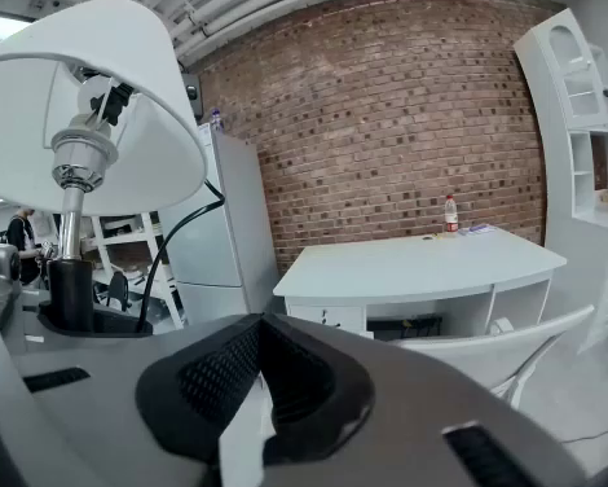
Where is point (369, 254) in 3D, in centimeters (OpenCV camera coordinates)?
(33.3, 5.9, 101.1)

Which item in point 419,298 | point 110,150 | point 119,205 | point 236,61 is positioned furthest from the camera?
point 236,61

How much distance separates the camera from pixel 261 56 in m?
1.05

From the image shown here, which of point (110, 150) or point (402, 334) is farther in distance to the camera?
point (402, 334)

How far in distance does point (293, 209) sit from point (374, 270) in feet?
2.42

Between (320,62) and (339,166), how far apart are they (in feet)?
2.44

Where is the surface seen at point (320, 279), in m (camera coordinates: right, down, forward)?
(0.070, 0.152, 0.850)

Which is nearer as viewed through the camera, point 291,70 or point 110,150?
point 110,150

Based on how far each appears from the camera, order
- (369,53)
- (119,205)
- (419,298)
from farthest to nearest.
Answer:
1. (369,53)
2. (419,298)
3. (119,205)

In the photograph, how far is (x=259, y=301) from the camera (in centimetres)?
114.7

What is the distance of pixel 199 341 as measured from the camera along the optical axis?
6.8 cm

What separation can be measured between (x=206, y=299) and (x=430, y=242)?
1260 mm

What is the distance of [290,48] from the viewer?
3.297ft

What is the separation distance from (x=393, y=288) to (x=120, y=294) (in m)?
1.43

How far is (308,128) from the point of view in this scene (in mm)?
1182

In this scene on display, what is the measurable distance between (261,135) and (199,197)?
71.9 cm

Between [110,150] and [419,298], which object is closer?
[110,150]

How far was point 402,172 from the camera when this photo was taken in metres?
1.16

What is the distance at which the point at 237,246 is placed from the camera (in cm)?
94.3

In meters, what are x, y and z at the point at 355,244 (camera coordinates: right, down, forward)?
(0.307, 0.007, 1.195)

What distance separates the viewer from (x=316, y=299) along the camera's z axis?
75.2 centimetres

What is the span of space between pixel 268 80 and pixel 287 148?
544 mm

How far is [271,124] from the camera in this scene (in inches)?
47.84
